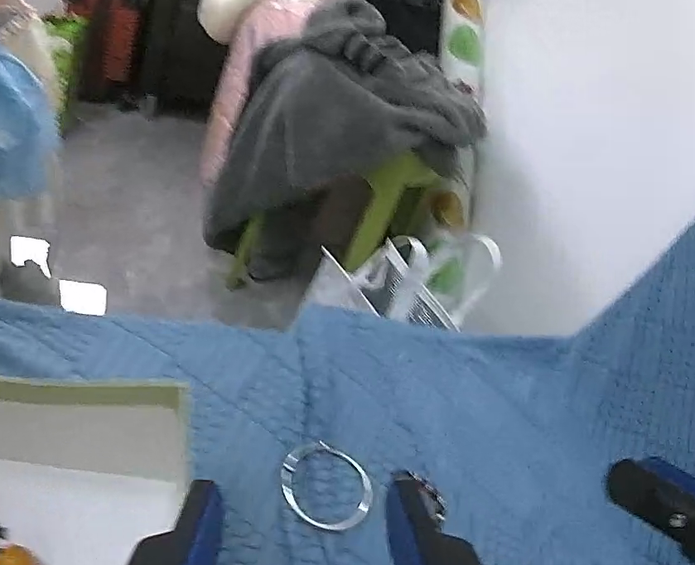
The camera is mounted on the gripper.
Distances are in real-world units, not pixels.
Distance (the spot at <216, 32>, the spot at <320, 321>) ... 102.8 cm.
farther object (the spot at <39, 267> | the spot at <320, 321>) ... The spot at <39, 267>.
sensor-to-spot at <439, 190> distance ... 98.2 cm.
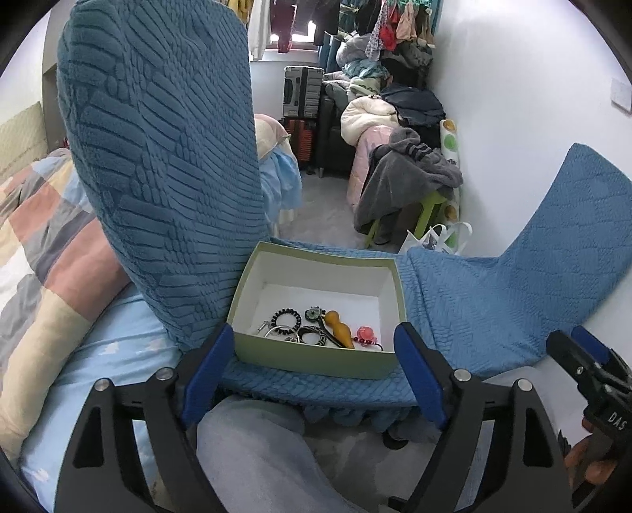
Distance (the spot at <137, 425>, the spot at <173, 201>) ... 23.9 cm.
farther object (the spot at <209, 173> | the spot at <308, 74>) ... The spot at <308, 74>.
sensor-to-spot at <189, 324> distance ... 23.5 cm.
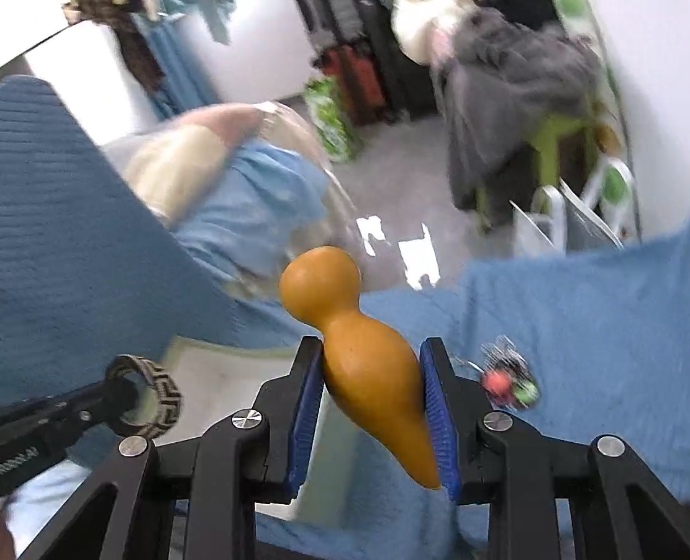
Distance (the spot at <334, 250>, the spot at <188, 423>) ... 45.6 cm.
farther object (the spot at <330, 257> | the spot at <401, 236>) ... The spot at <401, 236>.
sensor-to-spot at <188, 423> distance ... 47.0 cm.
